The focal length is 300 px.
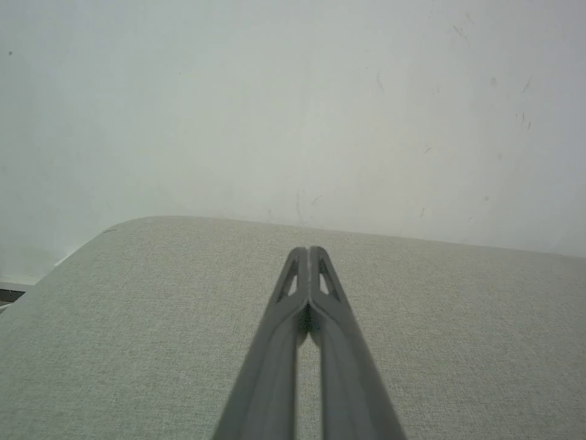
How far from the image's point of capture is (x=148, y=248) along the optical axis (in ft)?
1.294

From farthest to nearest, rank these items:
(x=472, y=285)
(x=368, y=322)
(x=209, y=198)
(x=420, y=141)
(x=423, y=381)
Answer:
(x=209, y=198)
(x=420, y=141)
(x=472, y=285)
(x=368, y=322)
(x=423, y=381)

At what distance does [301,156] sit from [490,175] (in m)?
0.372

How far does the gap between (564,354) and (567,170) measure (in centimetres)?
47.0

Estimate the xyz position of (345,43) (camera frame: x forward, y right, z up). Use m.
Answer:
(0.466, 0.084, 0.284)

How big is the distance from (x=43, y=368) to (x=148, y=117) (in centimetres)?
43.2

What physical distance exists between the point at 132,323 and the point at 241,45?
0.428 meters

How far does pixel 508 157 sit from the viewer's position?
532 mm

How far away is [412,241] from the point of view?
0.427 m

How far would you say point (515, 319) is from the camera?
28.2 cm

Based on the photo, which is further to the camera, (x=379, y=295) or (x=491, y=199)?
(x=491, y=199)

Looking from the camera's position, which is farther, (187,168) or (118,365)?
(187,168)

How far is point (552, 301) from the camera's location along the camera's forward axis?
0.306 metres

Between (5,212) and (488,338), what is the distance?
0.898 metres

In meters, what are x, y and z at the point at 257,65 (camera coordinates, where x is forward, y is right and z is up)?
(0.493, -0.058, 0.255)

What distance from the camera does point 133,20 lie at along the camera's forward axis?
0.473 m

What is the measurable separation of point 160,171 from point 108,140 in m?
0.104

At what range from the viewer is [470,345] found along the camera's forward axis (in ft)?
0.835

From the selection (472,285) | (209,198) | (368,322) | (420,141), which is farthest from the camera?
(209,198)

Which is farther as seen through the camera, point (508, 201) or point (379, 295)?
point (508, 201)

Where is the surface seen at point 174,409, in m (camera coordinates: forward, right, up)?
(0.214, -0.082, -0.131)

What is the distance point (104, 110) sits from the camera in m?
0.546

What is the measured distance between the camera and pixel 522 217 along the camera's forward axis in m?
0.589
